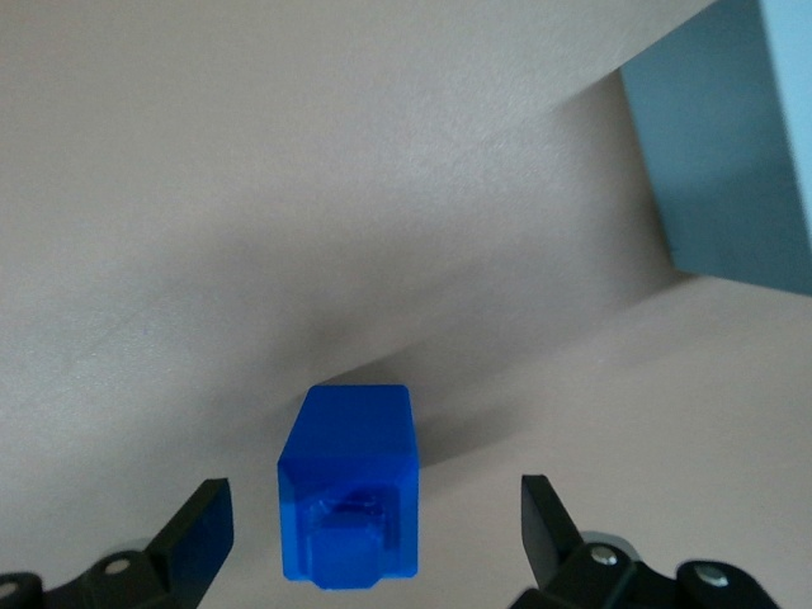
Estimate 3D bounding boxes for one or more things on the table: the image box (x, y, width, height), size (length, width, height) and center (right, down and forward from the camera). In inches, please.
- blue plastic block: [278, 386, 141, 204]; [1.8, 1.7, 3.3]; [-0.7, 2.5, 7.4] in

